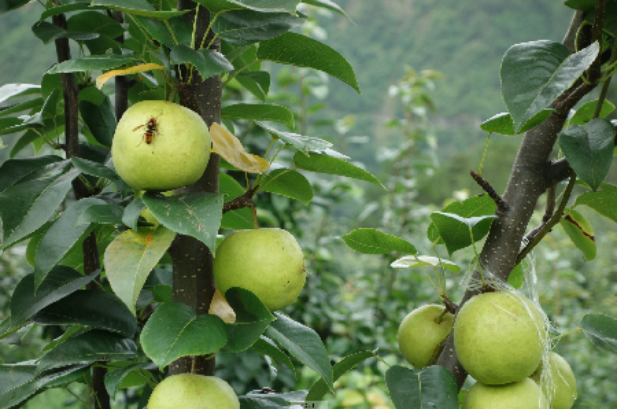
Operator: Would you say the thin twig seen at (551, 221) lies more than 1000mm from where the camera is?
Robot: No
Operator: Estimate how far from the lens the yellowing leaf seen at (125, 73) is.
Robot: 539mm from the camera.
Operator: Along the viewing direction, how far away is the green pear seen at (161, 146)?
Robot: That's 524mm.
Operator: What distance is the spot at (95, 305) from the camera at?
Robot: I'd say 629mm.
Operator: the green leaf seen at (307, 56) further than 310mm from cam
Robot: Yes
